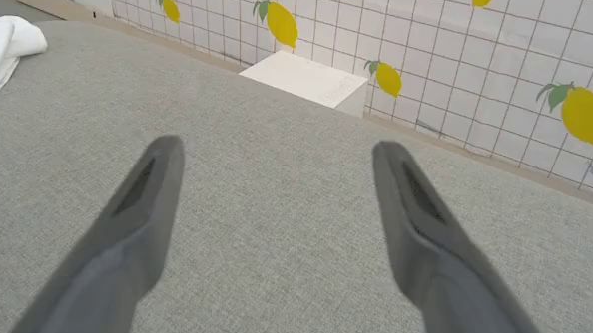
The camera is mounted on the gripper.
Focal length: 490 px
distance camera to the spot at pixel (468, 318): 7 cm.
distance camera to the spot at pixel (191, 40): 122 cm.
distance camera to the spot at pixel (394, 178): 10 cm.
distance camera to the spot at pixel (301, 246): 32 cm.
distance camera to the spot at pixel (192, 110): 44 cm.
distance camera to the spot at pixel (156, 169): 10 cm.
